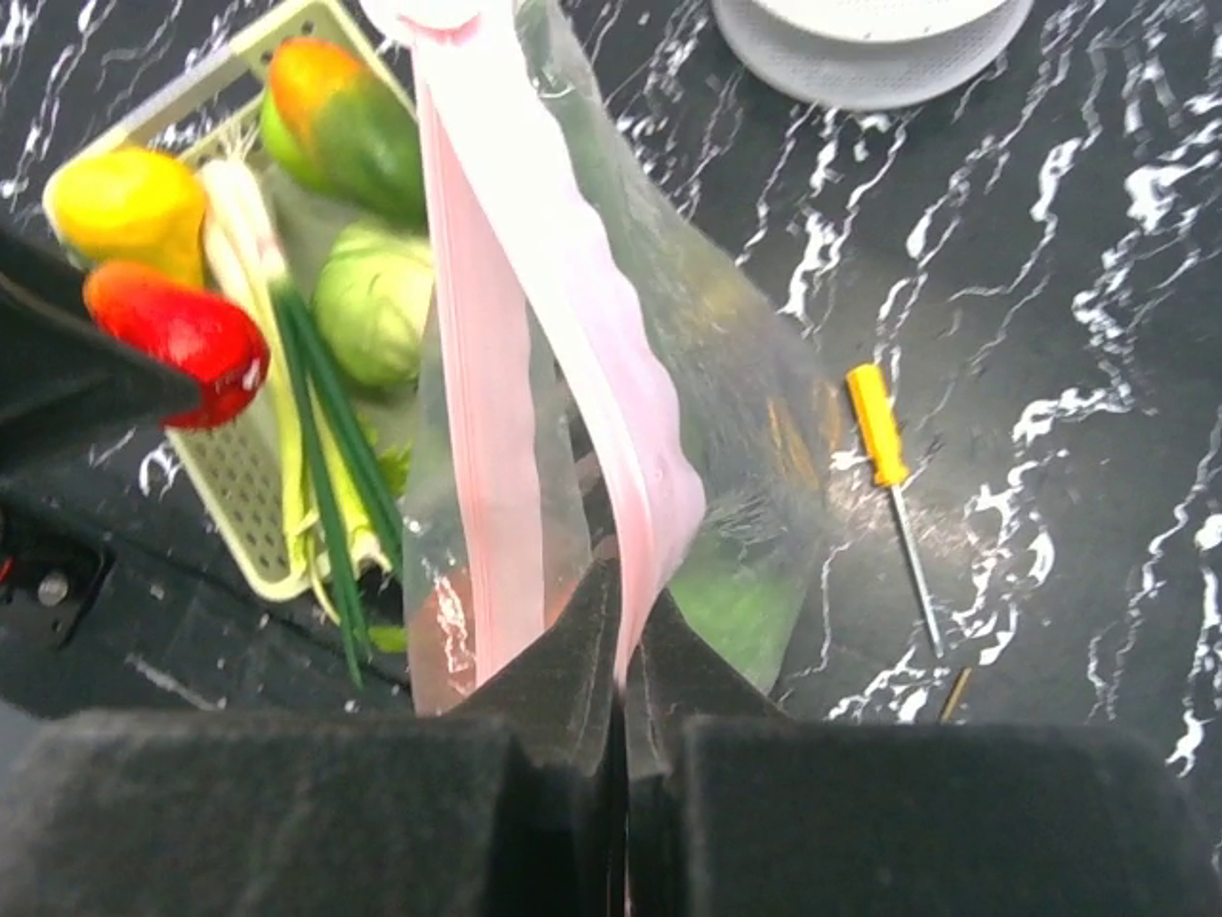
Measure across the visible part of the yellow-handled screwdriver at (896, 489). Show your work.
Real span ≈ 16.3 cm
Opposite edges: (861, 365), (943, 652)
Span in the image = √((943 - 861)² + (652 - 365)²) = 298 px
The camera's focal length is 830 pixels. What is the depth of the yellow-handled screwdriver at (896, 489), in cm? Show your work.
Distance = focal length · real span / span in the image = 830 · 16.3 / 298 = 45.4 cm
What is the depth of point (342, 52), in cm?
42.8
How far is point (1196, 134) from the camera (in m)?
0.470
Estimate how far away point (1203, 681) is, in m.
0.428
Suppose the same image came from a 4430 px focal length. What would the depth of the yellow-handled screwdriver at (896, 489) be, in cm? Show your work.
Distance = focal length · real span / span in the image = 4430 · 16.3 / 298 = 242.3 cm
